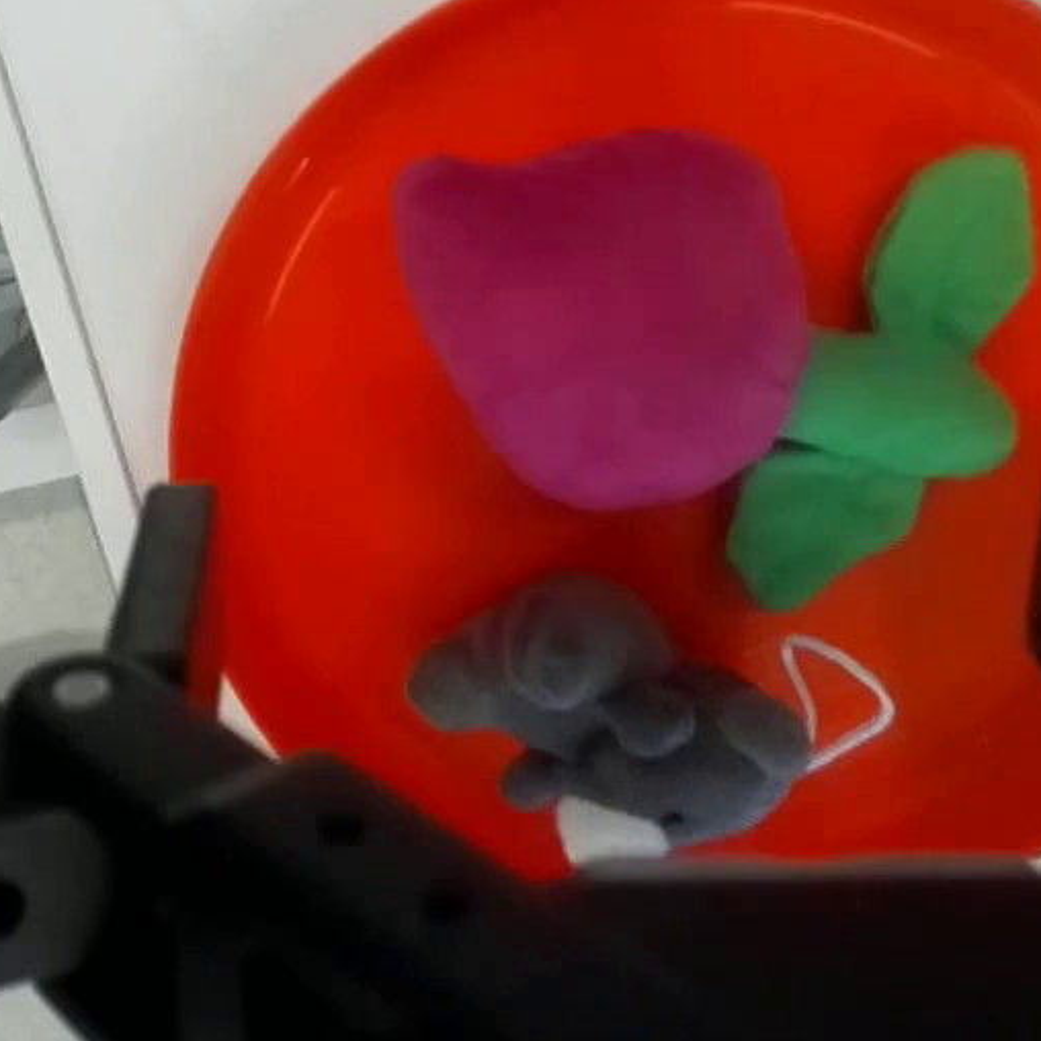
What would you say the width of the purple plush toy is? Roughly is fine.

6 centimetres

